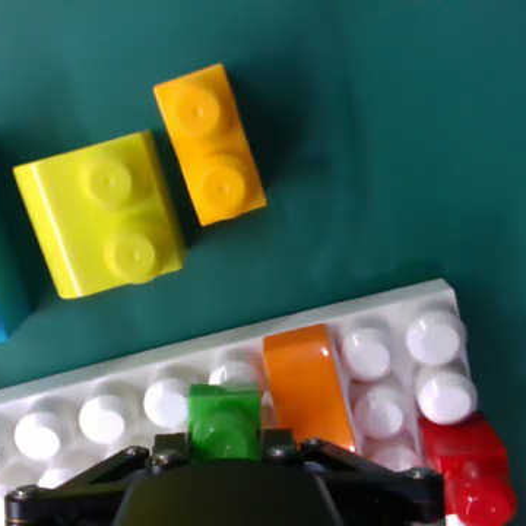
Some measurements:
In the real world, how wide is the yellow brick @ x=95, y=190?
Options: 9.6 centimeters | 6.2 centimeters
6.2 centimeters
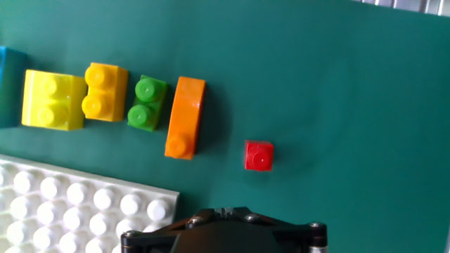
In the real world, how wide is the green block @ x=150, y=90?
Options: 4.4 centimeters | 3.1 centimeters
3.1 centimeters
